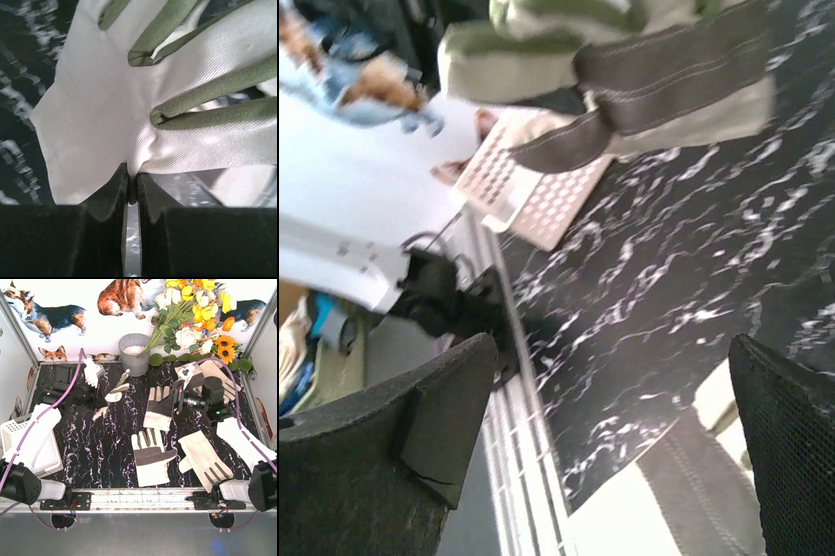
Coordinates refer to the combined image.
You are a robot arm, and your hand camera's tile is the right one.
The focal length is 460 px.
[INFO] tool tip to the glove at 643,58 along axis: 6.8 inches
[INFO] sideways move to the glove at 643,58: 0.6 inches to the right
